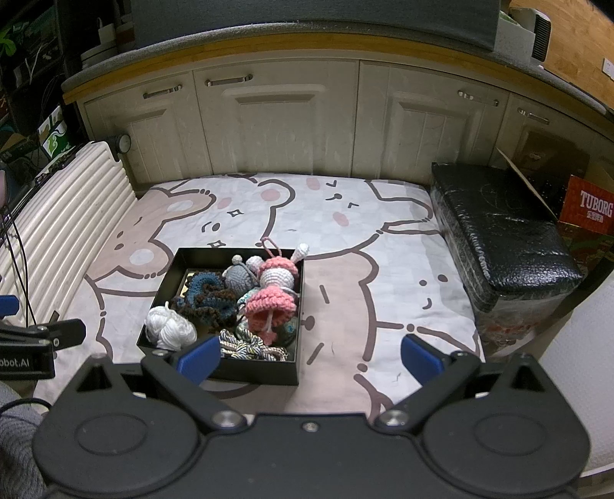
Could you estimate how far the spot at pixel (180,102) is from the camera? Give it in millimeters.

The spot at pixel (180,102) appears at a camera distance of 519mm.

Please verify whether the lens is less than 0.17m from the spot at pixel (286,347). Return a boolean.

False

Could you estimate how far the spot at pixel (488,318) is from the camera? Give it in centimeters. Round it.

The depth of the spot at pixel (488,318) is 42cm.

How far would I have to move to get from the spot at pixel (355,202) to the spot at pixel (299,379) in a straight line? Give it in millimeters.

In the real scene, the spot at pixel (355,202) and the spot at pixel (299,379) are separated by 396mm, point to point.

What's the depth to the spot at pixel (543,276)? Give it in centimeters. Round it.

The camera is separated from the spot at pixel (543,276) by 36cm.

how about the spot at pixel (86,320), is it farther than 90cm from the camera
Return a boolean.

False

